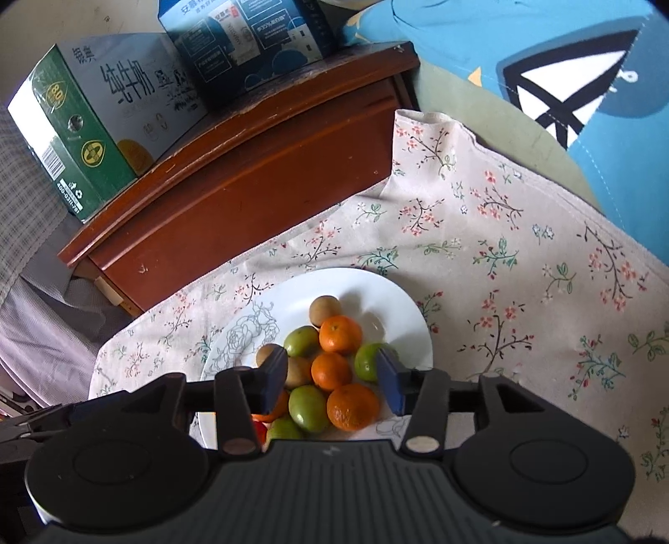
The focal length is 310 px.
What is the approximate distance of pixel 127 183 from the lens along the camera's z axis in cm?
27.2

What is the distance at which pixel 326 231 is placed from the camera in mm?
363

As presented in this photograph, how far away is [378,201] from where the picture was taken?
0.337 meters

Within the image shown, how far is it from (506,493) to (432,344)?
189 mm

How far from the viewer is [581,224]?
0.139 m

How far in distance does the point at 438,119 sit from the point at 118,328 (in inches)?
27.00

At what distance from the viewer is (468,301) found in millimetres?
232

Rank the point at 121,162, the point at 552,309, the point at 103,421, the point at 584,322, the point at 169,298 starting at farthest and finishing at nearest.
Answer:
the point at 169,298 > the point at 121,162 > the point at 552,309 > the point at 584,322 > the point at 103,421

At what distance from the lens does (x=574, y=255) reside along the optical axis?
0.517ft

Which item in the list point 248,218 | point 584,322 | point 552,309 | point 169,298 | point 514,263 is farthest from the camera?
point 169,298

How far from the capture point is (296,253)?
0.361 metres

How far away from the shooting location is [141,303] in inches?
15.49

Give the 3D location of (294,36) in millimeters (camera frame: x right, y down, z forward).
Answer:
(-56, -375, 366)

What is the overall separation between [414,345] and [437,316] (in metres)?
0.038

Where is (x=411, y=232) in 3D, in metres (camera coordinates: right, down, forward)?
(0.082, -0.051, 0.309)

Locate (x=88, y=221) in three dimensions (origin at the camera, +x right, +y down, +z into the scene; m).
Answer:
(-0.294, -0.072, 0.289)

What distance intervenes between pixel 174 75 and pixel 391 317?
1.665 ft

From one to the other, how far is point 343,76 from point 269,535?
12.76 inches

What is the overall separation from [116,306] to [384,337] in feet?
1.921

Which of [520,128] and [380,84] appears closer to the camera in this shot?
[520,128]

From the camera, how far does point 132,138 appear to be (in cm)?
27.1

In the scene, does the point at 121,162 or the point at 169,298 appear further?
the point at 169,298
